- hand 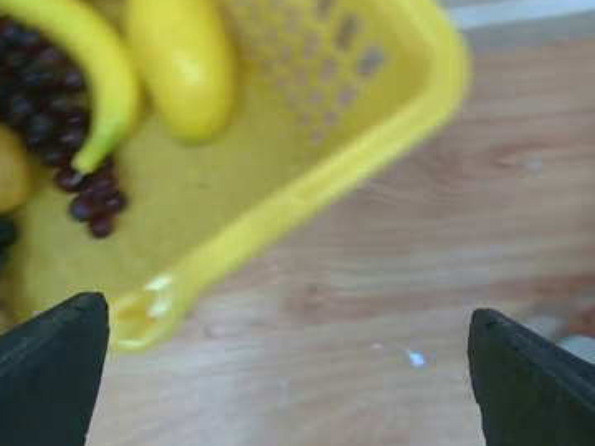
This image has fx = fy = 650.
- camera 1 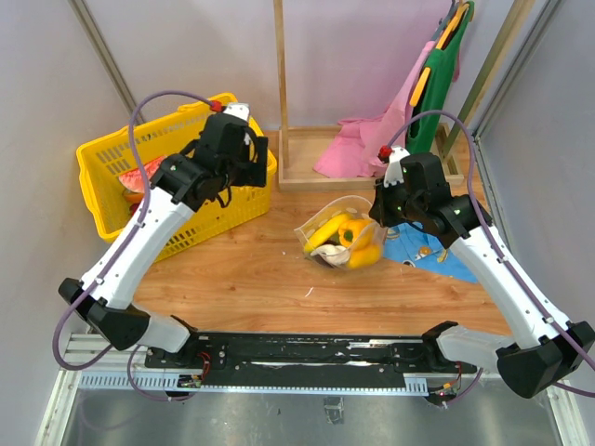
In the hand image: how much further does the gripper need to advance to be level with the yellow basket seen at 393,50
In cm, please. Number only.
12.3

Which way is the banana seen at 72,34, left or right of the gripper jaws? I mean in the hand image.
left

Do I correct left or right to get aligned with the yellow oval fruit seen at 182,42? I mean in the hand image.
left

